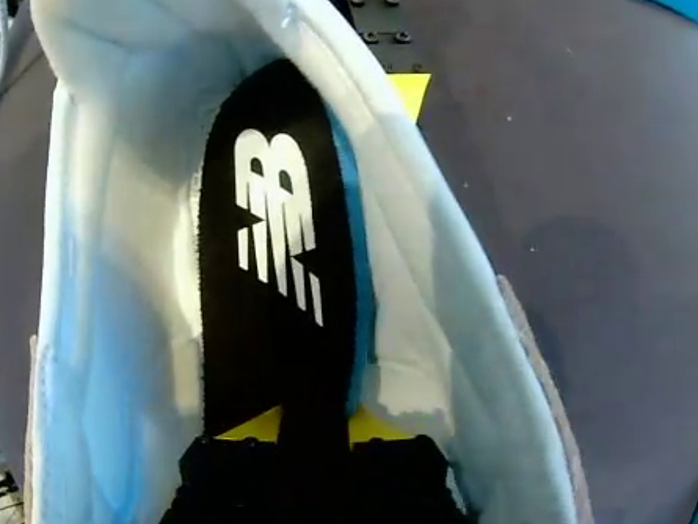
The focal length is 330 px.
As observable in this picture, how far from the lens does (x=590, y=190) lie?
12.6cm

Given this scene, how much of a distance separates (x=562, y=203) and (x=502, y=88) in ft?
0.199

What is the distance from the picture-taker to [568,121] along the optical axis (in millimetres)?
129

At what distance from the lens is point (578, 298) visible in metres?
0.123

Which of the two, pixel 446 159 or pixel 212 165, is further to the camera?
pixel 446 159

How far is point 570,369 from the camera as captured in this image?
0.121 m

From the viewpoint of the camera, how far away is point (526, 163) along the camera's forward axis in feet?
0.425

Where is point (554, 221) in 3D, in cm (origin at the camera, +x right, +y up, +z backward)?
(9.2, 1.9, -12.7)

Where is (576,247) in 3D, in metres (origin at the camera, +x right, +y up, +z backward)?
(0.104, 0.009, -0.125)

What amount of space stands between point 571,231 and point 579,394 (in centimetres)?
7.6

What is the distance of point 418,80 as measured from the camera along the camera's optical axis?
0.324 feet

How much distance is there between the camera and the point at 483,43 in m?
0.135

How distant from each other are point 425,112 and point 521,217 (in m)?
0.061

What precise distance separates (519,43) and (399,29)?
0.293 ft

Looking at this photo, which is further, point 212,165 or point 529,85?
point 529,85

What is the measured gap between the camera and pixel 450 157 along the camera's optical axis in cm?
13.2

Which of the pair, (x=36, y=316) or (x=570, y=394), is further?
(x=36, y=316)

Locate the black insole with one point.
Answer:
(269, 212)
